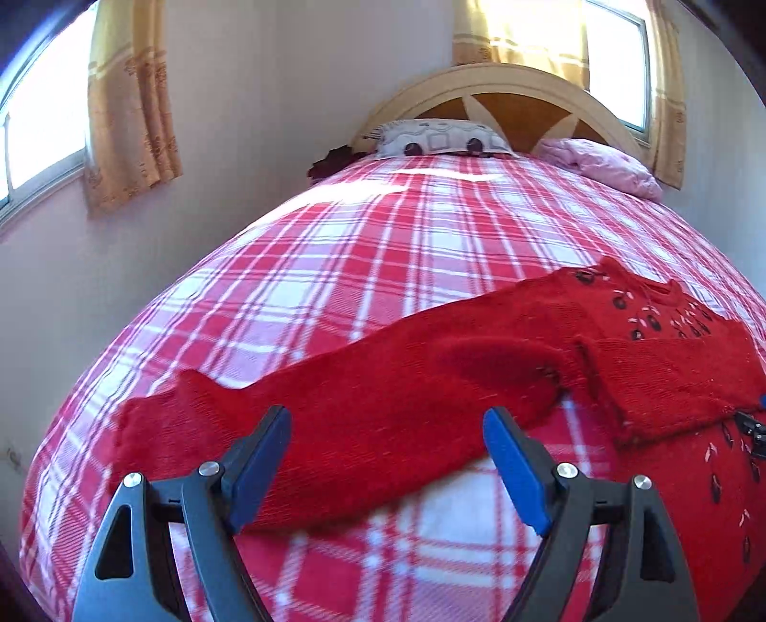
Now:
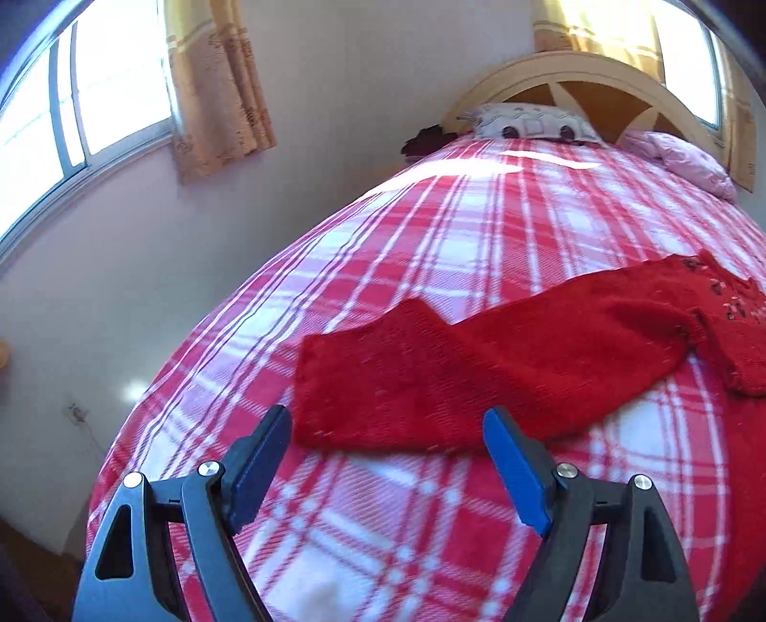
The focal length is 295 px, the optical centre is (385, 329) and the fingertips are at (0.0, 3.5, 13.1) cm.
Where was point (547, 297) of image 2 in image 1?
[362, 345]
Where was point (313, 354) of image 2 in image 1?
[130, 419]
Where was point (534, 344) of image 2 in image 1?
[325, 408]
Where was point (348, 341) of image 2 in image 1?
[154, 406]
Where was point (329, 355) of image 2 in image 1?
[140, 420]
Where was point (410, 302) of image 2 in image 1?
[190, 371]
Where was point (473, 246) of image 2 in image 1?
[305, 288]
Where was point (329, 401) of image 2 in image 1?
[134, 465]
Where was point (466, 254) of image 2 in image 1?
[293, 299]
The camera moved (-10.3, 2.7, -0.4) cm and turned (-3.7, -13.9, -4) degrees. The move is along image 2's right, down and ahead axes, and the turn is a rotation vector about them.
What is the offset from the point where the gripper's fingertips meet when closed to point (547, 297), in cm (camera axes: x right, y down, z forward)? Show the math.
Match in image 1: (362, 345)
Lens distortion: too large to triangulate
Depth by eye: about 22.5 cm
Right of the camera: about 13.9 cm
Down from the camera: about -2.8 cm
From the fingertips = (right, down, depth) - fingertips = (13.9, -2.8, 22.5) - (0.0, 3.5, 13.1) = (13.9, -6.3, 9.4) cm
Between the fingers? no
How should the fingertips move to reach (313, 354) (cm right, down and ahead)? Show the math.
Match in image 1: (130, 419)
Lens distortion: too large to triangulate
Depth by eye: about 19.9 cm
Right of the camera = (x - centre x) * depth / focal length = (313 - 385) * 19.9 / 295 = -4.9 cm
Down from the camera = (y - centre y) * depth / focal length = (354 - 329) * 19.9 / 295 = 1.7 cm
From the fingertips = (right, down, depth) - fingertips = (-4.9, 1.7, 19.9) - (0.0, 3.5, 13.1) = (-4.9, -1.8, 6.8) cm
Between the fingers? no
